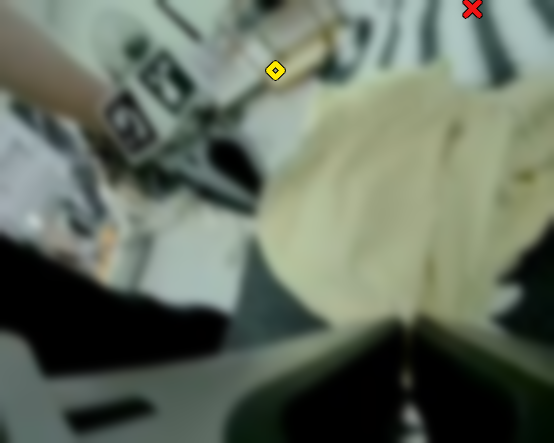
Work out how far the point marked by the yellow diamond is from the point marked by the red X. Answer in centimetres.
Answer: 181.4
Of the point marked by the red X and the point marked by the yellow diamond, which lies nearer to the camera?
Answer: point marked by the red X
